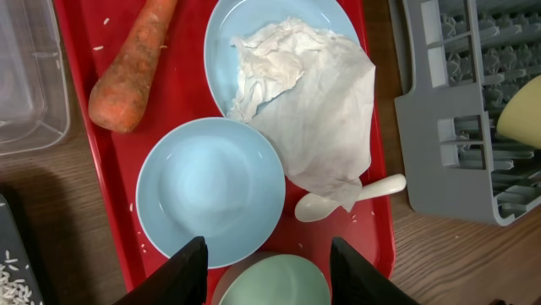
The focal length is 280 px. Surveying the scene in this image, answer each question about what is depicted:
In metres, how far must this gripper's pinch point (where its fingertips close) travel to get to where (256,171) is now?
0.167

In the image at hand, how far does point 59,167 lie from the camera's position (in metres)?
0.212

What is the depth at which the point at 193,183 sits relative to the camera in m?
0.251

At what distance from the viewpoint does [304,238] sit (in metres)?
0.307

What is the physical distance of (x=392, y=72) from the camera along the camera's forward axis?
1.208ft

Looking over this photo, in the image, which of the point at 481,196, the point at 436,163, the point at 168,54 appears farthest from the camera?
the point at 436,163

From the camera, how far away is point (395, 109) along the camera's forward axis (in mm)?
371

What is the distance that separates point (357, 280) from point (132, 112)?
19.1 cm

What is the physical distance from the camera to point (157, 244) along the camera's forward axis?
199 millimetres

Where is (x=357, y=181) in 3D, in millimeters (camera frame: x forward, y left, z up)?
(299, -95, -31)

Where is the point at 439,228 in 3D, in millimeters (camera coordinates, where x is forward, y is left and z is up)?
(417, -259, -115)

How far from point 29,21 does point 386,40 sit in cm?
37.3

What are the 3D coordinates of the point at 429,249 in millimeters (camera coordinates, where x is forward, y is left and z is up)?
(408, -239, -144)

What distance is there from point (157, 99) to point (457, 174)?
0.337m

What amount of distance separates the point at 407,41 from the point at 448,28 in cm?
4.9

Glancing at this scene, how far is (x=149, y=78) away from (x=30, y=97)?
84mm

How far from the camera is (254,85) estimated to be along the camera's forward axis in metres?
0.262

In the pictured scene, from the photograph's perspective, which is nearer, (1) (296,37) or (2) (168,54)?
(2) (168,54)

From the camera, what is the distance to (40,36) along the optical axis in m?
0.200

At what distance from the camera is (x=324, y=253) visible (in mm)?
319

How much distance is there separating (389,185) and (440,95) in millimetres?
120

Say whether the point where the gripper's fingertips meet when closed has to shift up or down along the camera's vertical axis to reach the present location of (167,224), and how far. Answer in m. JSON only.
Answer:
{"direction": "down", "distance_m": 0.027}

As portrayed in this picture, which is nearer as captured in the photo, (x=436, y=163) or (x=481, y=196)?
(x=481, y=196)

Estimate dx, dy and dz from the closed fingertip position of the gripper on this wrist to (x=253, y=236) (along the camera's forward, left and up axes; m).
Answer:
(0.147, 0.015, -0.040)

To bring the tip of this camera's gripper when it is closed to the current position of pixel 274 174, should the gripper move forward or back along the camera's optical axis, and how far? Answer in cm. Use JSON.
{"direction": "forward", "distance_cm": 15.1}

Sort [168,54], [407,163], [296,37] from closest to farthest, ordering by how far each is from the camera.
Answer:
[168,54]
[296,37]
[407,163]

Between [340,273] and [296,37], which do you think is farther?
[296,37]
